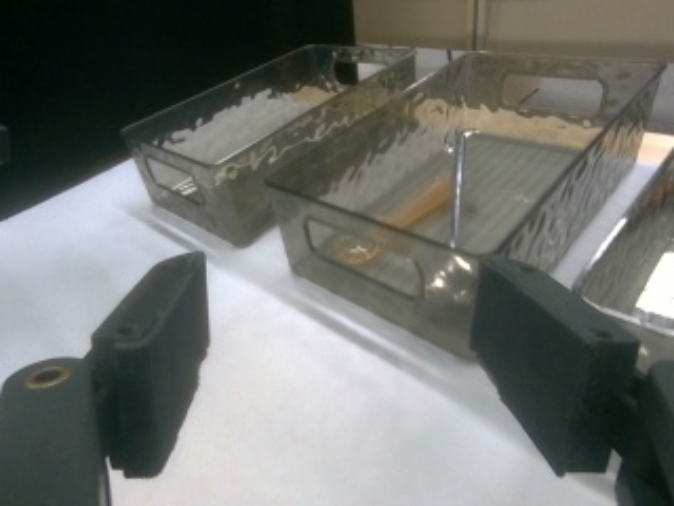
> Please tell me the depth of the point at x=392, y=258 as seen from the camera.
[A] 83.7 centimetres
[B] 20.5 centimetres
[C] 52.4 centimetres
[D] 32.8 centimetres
D
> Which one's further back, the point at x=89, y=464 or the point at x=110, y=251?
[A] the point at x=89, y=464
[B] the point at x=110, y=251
B
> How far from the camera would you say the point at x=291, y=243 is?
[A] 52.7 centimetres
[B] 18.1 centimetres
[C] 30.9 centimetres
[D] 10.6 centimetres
C
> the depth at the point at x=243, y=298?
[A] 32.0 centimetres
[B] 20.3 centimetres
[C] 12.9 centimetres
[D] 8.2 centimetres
A
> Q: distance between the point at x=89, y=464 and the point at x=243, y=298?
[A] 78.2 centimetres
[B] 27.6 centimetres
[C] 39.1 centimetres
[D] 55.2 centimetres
B
